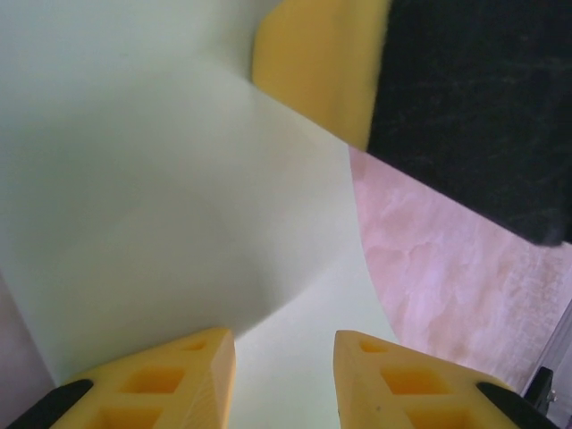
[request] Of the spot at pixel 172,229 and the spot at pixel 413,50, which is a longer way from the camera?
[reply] Farther: the spot at pixel 172,229
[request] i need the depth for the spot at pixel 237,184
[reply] It's about 8.7 centimeters away.
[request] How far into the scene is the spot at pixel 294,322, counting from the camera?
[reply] Maybe 11.0 centimeters.
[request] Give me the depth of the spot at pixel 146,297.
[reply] Depth: 7.7 centimeters.
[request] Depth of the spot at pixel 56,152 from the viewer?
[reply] Somewhere near 6.1 centimeters.
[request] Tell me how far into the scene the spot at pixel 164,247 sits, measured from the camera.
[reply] It's 7.8 centimeters away.
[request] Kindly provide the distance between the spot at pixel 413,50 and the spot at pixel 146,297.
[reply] 6.9 centimeters
